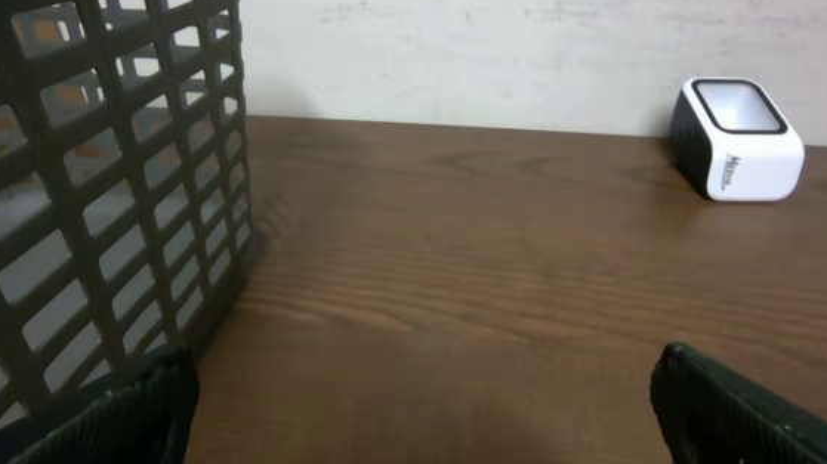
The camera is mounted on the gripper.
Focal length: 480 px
What left/right and up/down correction puts the grey basket @ column 117, row 118 dead ahead of the jaws?
Options: left: 4.6 in, up: 0.8 in | right: 4.6 in, up: 0.8 in
Answer: left: 4.6 in, up: 0.8 in
Tool tip moves 2 in along its heading. Still short of the grey basket @ column 117, row 118 afterwards?
Options: Yes | No
Answer: Yes
